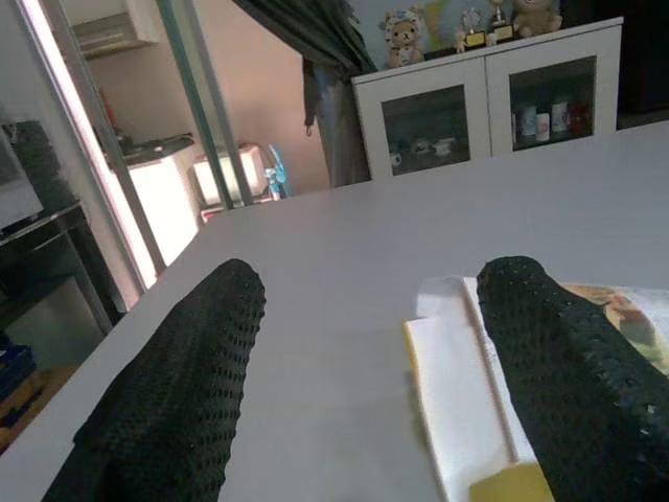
Operator: For this image, determine the depth of pixel (31, 213).
[1] 326 millimetres
[2] 748 millimetres
[3] 1135 millimetres
[4] 494 millimetres
Robot: 3
Operator: For this image, determine the depth of pixel (425, 48).
[1] 2172 millimetres
[2] 1321 millimetres
Robot: 2
Operator: For this image, determine the depth of pixel (322, 475).
[1] 223 millimetres
[2] 439 millimetres
[3] 313 millimetres
Robot: 1
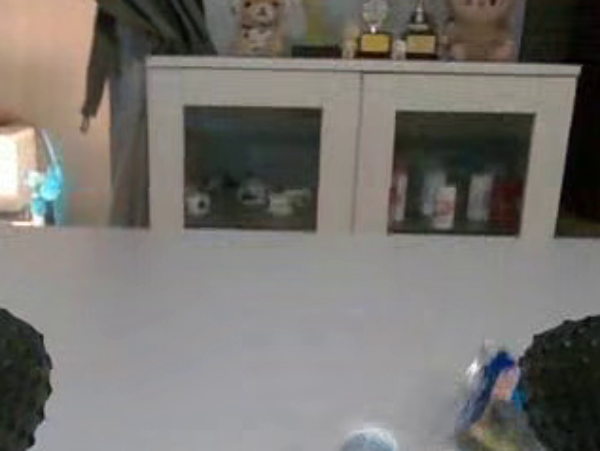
Operator: For this image, determine the depth of pixel (337, 201).
[1] 803 millimetres
[2] 3332 millimetres
[3] 1290 millimetres
[4] 2073 millimetres
Robot: 3
Operator: For this image, determine the depth of pixel (432, 36).
[1] 1464 millimetres
[2] 172 millimetres
[3] 351 millimetres
[4] 716 millimetres
Robot: 1
Operator: For this image, determine the depth of pixel (16, 419).
[1] 52 millimetres
[2] 89 millimetres
[3] 152 millimetres
Robot: 2
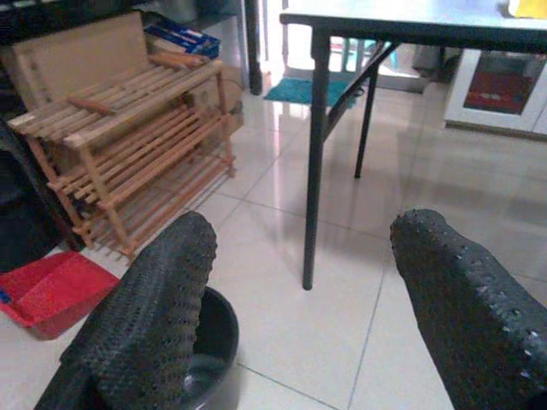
Operator: For this image, determine the depth of pixel (97, 83).
[1] 1038 millimetres
[2] 3238 millimetres
[3] 1833 millimetres
Robot: 1
Operator: For this image, determine the depth of pixel (31, 151).
[1] 893 millimetres
[2] 602 millimetres
Robot: 1
Operator: For this image, determine the depth of pixel (126, 248).
[1] 453 millimetres
[2] 975 millimetres
[3] 210 millimetres
Robot: 2
